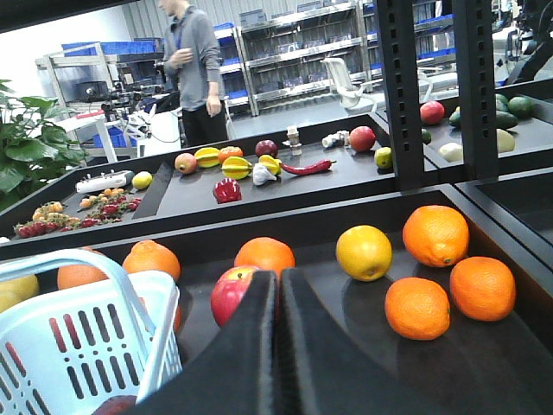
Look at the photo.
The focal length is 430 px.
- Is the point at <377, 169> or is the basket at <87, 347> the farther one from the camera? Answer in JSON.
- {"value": "point at <377, 169>"}
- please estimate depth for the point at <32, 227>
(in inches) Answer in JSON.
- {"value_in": 48.0}
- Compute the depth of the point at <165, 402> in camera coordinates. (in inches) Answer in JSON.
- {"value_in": 2.4}
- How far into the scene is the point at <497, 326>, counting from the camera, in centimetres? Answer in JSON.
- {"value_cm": 52.2}
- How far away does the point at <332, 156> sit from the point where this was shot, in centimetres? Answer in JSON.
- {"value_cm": 138.6}
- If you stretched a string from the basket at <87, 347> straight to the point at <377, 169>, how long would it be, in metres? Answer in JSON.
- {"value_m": 0.867}
